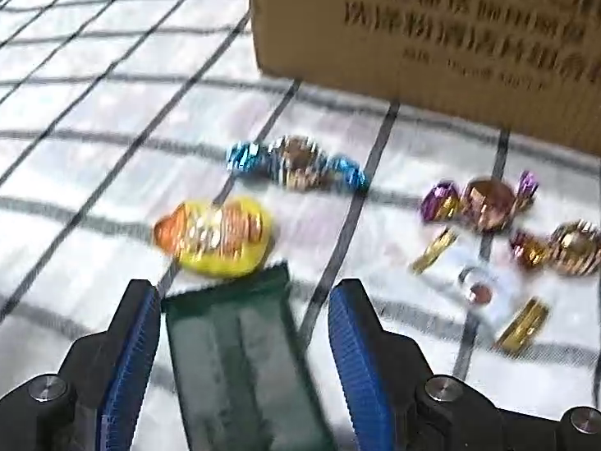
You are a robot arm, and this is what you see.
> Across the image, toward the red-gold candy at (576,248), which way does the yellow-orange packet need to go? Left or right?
right
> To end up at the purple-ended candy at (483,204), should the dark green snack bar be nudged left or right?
right
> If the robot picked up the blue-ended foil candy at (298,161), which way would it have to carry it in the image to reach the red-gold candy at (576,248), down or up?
down
